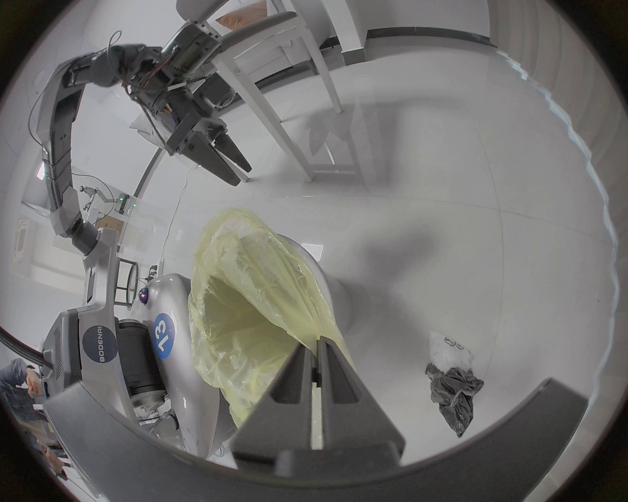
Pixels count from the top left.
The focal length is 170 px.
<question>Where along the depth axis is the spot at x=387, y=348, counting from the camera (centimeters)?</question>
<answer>31.9 centimeters</answer>
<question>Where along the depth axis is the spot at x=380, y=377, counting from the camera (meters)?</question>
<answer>0.305 meters</answer>
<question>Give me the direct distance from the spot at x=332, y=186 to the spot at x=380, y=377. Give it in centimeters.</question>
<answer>51.6 centimeters</answer>
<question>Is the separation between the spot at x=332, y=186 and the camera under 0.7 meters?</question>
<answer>yes</answer>
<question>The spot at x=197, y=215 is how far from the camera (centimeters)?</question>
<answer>78.6 centimeters</answer>
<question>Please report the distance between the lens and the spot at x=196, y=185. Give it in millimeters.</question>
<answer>911 millimeters</answer>
